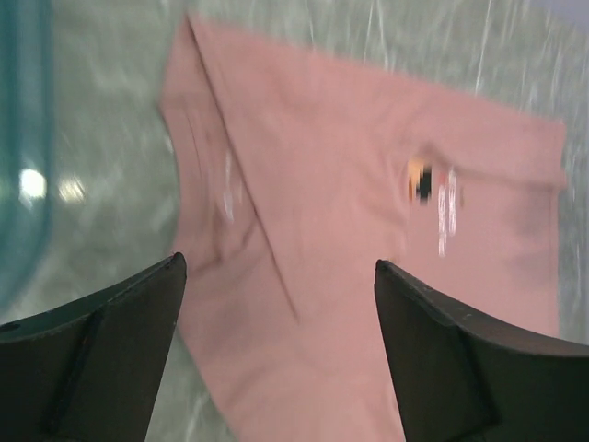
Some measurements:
**Which has the larger distance to the camera, the spot at (126, 320) or the spot at (327, 331)?**
The spot at (327, 331)

**depth of the spot at (178, 63)
Report lengths in inches.**
11.0 in

**Which of the spot at (285, 396) and the spot at (50, 207) is at the front, depth-wise?**
The spot at (50, 207)

**Which is further off, the spot at (154, 348) or the spot at (227, 384)?**
The spot at (227, 384)

**Find the distance between the spot at (227, 384) and the spot at (50, 207). Report lengths in inches.**
7.7 in

